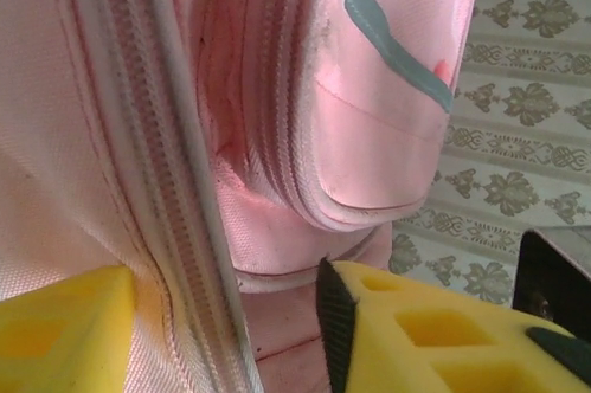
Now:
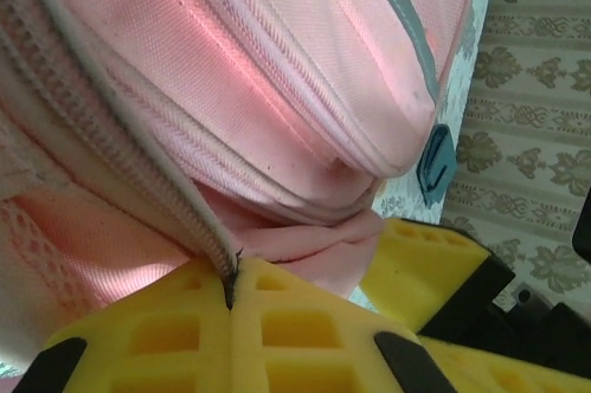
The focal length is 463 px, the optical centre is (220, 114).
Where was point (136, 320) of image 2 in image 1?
on the gripper
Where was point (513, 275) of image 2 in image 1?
moved
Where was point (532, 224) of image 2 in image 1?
[466, 242]
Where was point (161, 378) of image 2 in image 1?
on the gripper
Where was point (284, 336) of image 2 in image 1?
on the gripper
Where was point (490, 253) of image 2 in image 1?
moved
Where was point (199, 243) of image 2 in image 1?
moved
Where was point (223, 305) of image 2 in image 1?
on the gripper
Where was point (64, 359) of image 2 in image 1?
on the gripper
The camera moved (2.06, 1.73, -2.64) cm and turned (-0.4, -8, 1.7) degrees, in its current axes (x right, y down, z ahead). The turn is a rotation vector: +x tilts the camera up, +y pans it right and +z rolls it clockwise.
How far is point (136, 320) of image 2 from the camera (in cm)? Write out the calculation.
Match in image 1: it moves with the camera, so can't triangulate
Estimated depth: about 6.9 cm
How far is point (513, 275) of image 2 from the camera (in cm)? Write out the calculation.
Match in image 1: it moved, so can't triangulate
Estimated depth: about 19.8 cm
